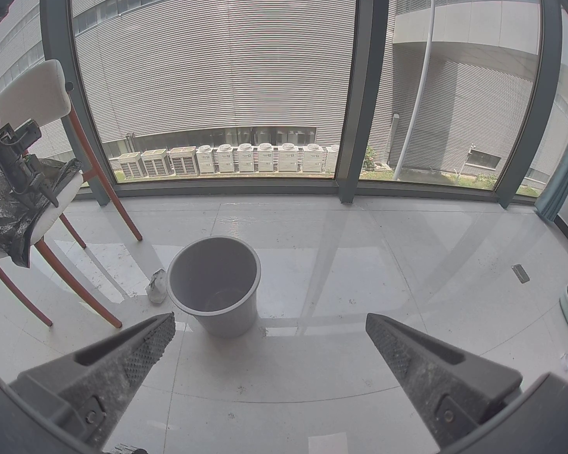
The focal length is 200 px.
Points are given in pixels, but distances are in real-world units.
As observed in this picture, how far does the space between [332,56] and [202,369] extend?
1.24 metres

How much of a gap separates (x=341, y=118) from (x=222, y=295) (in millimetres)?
943

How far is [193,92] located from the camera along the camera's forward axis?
2.504ft

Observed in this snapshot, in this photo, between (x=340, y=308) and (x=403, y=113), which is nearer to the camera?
(x=340, y=308)

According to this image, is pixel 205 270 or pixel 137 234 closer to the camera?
pixel 205 270

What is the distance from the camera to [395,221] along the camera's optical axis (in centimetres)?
95.9

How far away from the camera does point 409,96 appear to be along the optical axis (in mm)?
792

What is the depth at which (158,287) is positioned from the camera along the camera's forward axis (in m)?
0.61

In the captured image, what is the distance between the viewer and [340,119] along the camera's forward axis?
90.7 cm

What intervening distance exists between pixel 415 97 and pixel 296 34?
0.65 metres

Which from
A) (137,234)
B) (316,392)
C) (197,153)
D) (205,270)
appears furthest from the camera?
(197,153)

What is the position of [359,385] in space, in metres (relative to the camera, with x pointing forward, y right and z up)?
(0.459, 0.214, -0.437)

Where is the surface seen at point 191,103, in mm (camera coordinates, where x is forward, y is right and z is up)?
(796, -431, 580)

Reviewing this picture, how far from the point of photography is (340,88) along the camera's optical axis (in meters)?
0.80

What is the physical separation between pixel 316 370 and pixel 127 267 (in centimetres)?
79.2

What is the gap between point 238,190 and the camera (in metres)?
1.06

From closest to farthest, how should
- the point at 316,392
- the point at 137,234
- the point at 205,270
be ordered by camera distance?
the point at 316,392, the point at 205,270, the point at 137,234

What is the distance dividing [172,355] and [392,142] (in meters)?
1.32

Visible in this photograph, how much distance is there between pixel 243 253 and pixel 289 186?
2.063ft

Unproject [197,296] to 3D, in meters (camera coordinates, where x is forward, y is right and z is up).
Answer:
(0.564, -0.259, -0.211)

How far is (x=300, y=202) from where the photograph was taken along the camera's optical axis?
3.439 ft

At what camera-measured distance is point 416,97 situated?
0.79m
